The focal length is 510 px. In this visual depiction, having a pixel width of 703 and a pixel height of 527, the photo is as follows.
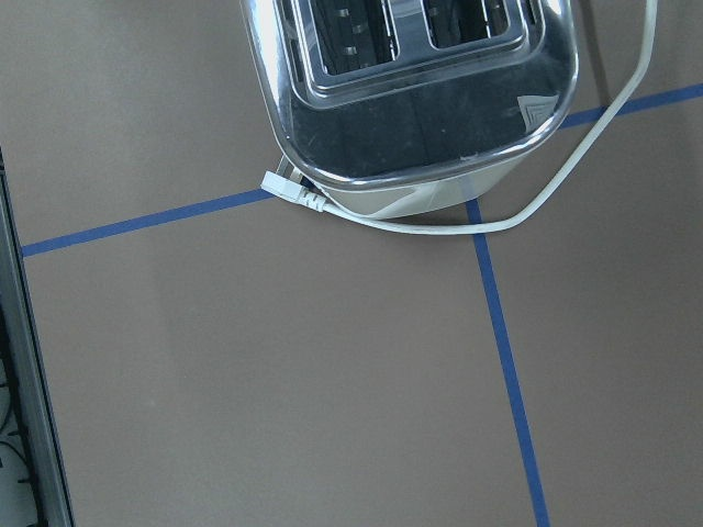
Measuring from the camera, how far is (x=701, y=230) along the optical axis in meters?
0.399

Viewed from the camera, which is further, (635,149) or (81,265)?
(81,265)

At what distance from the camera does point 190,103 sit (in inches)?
17.32

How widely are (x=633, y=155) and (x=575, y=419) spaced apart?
21.6 centimetres

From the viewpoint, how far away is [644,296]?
1.322ft

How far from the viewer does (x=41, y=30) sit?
0.454 metres

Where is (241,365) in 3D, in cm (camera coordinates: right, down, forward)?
(-9.4, 8.5, 43.4)

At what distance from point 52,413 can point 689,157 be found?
0.582 meters

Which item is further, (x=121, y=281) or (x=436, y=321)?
(x=121, y=281)

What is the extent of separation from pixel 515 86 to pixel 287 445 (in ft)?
1.087

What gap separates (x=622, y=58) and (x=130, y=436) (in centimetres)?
51.7

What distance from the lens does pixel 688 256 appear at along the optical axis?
0.400m

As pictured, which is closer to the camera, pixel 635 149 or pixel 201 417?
pixel 635 149

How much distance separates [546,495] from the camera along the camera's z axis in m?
0.410

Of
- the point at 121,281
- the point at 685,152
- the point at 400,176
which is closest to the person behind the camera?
the point at 400,176

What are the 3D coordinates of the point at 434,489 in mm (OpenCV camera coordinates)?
(68, 184, 418)

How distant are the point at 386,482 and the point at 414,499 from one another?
27mm

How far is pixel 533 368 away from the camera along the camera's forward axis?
1.349ft

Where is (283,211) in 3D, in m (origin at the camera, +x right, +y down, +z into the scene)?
(-0.057, -0.046, 0.432)

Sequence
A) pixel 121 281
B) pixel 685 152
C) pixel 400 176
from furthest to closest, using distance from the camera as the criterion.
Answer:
pixel 121 281
pixel 685 152
pixel 400 176

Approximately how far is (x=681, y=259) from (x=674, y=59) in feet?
0.520

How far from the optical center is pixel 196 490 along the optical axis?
43.7 centimetres

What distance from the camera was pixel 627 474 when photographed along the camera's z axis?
0.404 m
